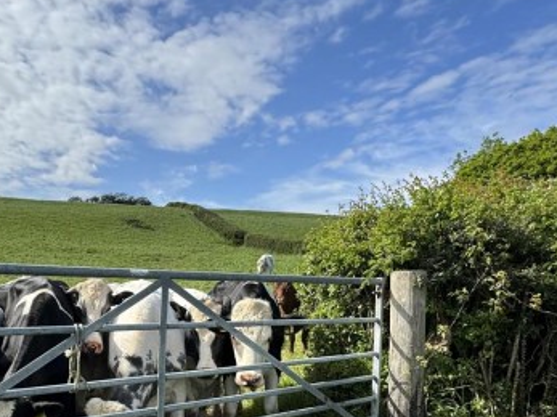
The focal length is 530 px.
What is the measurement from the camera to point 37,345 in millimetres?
3737

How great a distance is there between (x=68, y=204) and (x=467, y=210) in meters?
58.4

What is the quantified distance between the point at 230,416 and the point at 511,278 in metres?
2.67

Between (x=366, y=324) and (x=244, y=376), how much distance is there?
5.09 feet

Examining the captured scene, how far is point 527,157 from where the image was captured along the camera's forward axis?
766 inches

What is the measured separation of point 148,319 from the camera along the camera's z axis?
4.72 m

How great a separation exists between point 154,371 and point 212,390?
122 centimetres

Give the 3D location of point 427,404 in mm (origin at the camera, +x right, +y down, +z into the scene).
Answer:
(1305, 1818, 5031)

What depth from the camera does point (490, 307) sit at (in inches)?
197

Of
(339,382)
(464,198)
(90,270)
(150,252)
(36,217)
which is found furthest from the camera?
(36,217)

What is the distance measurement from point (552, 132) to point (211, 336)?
17928 mm

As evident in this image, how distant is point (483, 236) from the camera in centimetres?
504

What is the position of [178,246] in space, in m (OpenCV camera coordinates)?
(-7.53, 2.90, 38.95)

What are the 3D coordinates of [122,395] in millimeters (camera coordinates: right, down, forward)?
(-1189, 1437, 3782)

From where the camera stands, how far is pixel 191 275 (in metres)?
3.66

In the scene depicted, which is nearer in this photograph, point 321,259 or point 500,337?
point 500,337

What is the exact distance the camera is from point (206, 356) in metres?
4.87

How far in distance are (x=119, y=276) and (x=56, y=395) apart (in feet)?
4.54

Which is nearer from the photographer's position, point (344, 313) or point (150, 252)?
point (344, 313)

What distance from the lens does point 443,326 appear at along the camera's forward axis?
5094 millimetres

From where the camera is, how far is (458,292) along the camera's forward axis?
5.10 meters

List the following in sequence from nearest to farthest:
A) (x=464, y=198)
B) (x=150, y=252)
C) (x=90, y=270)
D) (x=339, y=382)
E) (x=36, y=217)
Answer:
(x=90, y=270)
(x=339, y=382)
(x=464, y=198)
(x=150, y=252)
(x=36, y=217)
